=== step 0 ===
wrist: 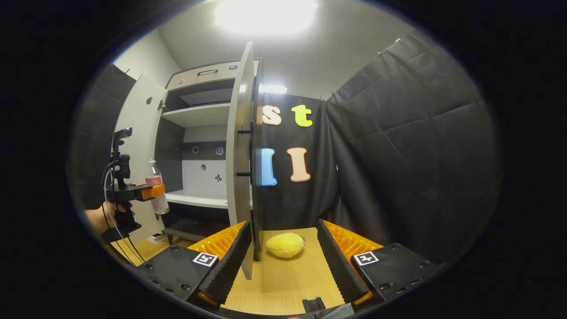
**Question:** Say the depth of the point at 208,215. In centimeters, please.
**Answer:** 75.7 centimetres

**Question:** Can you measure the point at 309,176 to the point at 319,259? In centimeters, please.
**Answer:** 70.4 centimetres

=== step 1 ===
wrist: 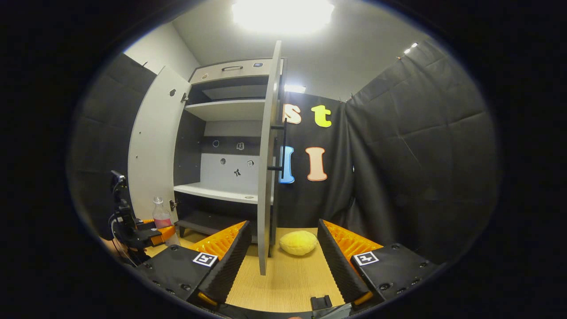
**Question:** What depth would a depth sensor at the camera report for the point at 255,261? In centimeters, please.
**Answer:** 48.6 centimetres

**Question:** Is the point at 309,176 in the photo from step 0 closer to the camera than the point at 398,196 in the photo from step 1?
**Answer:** No

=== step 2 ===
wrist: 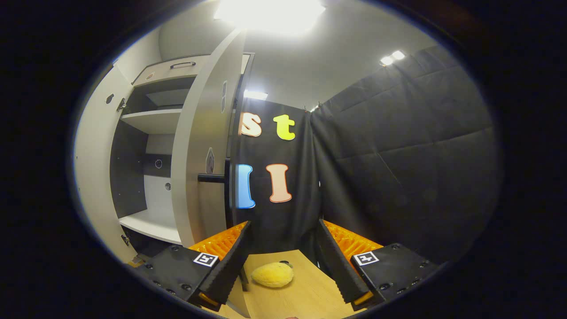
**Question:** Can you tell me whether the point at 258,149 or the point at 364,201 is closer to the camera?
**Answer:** The point at 364,201

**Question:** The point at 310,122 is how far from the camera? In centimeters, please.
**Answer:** 121.8 centimetres

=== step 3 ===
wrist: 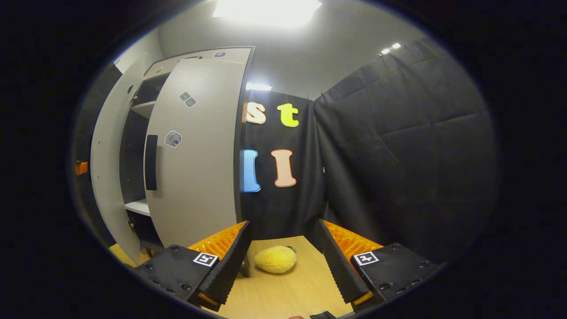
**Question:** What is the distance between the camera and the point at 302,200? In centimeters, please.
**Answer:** 100.5 centimetres

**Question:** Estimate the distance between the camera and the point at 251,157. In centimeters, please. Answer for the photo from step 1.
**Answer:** 90.1 centimetres

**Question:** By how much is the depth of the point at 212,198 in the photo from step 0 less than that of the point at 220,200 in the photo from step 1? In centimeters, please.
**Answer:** 20.4 centimetres

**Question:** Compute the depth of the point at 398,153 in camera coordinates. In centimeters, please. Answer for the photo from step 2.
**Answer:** 50.6 centimetres

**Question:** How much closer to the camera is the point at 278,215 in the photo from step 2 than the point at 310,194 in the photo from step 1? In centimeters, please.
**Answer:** 14.4 centimetres

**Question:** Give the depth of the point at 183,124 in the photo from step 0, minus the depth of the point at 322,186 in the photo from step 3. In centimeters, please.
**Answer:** -29.9 centimetres

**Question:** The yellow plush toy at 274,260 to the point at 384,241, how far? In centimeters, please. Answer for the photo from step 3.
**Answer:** 61.2 centimetres

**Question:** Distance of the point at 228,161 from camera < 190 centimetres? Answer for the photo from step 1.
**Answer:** Yes

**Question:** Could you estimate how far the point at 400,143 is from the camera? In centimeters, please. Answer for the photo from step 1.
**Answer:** 59.5 centimetres

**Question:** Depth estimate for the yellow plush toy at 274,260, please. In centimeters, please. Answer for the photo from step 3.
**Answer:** 47.3 centimetres

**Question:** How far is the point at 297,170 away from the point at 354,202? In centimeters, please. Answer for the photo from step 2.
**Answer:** 49.1 centimetres

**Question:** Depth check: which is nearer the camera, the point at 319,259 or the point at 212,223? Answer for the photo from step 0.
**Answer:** The point at 319,259

